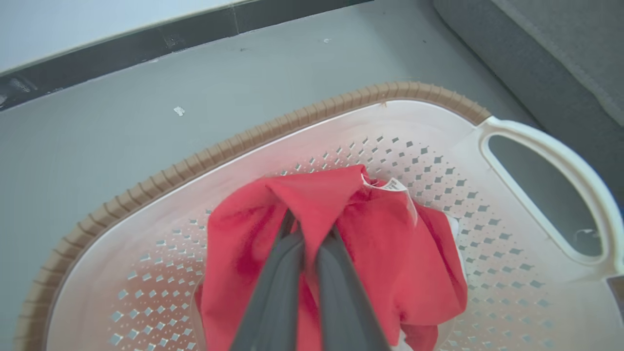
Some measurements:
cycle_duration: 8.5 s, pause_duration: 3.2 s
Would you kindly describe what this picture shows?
A gripper reaches into a white perforated basket with a tan rim, where a crumpled red cloth item lies, with a grey floor around it.

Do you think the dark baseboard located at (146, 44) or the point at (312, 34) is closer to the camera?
the dark baseboard located at (146, 44)

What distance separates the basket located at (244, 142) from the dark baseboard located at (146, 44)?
31.2 cm

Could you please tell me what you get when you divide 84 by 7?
Dividing 84 by 7 gives 12.

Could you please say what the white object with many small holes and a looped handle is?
A laundry basket

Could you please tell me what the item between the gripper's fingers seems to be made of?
Soft fabric

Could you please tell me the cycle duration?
The cycle duration is 8.5 seconds.

